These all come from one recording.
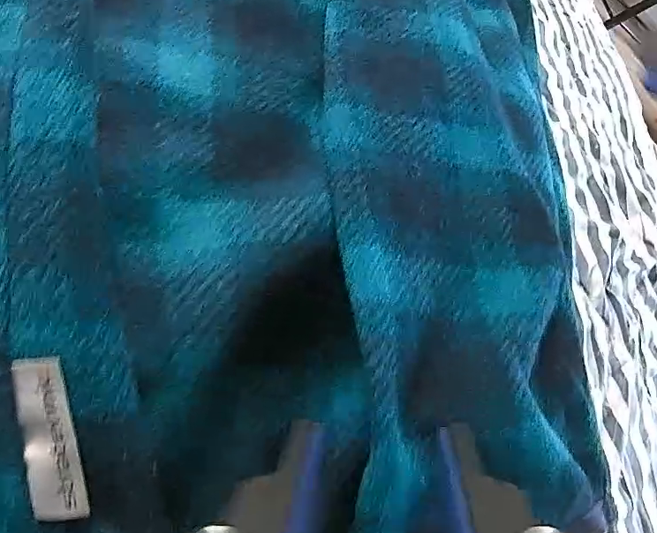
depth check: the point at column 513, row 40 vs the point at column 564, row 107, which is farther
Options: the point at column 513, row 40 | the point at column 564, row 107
the point at column 564, row 107
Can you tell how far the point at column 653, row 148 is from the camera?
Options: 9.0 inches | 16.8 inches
16.8 inches
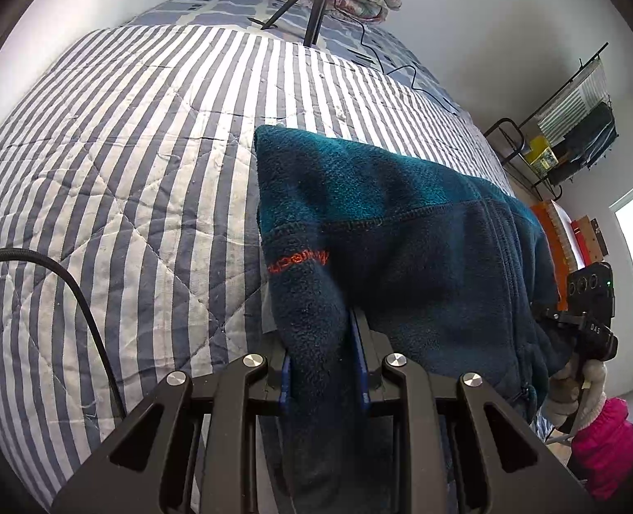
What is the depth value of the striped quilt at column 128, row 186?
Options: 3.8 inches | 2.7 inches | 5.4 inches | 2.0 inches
5.4 inches
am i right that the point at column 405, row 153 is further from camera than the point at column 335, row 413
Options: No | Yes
Yes
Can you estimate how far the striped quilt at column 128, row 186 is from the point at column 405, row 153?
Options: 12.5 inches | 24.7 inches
12.5 inches
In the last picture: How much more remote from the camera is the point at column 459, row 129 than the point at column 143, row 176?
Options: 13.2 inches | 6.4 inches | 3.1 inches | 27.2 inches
13.2 inches
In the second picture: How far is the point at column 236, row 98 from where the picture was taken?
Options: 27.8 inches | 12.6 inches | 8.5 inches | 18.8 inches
8.5 inches
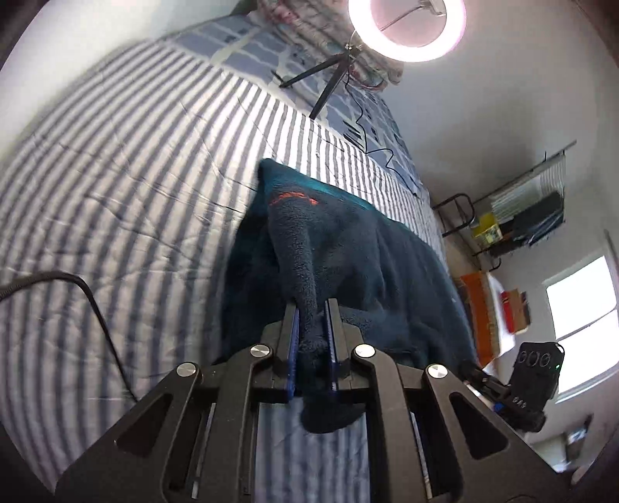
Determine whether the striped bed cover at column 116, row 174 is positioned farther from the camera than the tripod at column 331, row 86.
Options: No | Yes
No
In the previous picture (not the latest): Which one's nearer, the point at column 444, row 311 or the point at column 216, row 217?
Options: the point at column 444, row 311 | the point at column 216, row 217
the point at column 444, row 311
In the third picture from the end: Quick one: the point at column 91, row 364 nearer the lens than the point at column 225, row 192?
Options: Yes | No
Yes
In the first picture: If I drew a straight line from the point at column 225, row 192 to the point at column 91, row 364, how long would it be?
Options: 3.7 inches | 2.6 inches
2.6 inches
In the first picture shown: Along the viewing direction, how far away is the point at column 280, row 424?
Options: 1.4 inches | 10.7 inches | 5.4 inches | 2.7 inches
5.4 inches
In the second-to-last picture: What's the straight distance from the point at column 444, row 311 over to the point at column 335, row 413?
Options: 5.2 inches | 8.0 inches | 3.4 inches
3.4 inches
